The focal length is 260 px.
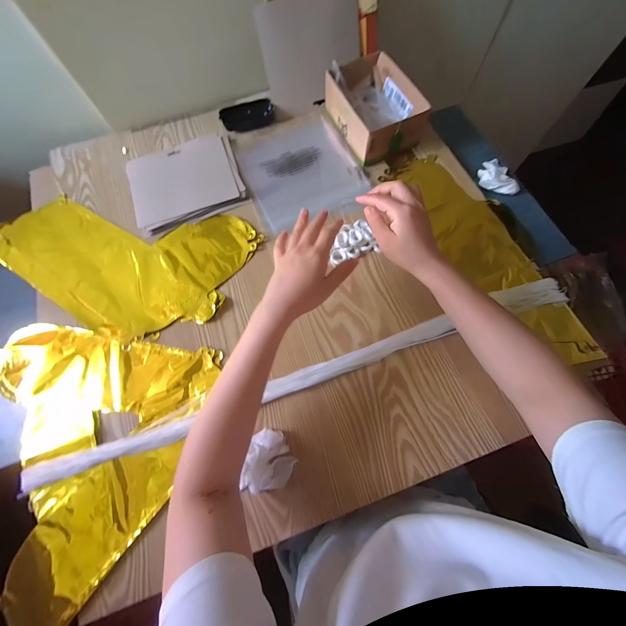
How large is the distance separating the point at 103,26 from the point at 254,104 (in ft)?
0.87

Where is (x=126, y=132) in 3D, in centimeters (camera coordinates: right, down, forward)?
(-40.6, -39.3, 57.3)

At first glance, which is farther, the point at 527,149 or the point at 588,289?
the point at 527,149

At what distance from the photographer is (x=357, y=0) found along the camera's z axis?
492 mm

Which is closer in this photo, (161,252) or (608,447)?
(608,447)

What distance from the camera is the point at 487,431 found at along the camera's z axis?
1.178 ft

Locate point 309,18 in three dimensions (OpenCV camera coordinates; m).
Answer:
(-0.007, -0.540, 0.485)

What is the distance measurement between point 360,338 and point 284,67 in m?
0.55

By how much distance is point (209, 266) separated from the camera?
1.501ft

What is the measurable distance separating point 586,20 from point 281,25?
0.92m

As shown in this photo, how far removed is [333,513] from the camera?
33.5 centimetres

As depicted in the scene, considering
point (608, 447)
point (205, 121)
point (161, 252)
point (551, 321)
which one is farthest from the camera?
point (205, 121)

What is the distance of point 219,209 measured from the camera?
502mm

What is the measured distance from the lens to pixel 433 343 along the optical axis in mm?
397

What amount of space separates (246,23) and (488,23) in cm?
59.0

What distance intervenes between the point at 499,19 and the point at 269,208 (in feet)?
2.44

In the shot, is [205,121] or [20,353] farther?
[205,121]

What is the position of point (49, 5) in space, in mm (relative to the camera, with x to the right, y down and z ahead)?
(-412, -482, 413)

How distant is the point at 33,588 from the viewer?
1.120 feet

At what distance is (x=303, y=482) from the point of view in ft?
1.15

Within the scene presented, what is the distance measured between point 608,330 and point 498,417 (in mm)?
577

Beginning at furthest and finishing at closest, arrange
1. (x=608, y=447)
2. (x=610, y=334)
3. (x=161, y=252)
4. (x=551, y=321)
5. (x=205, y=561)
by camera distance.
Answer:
(x=610, y=334)
(x=161, y=252)
(x=551, y=321)
(x=608, y=447)
(x=205, y=561)

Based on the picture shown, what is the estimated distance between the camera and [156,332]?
0.43 metres
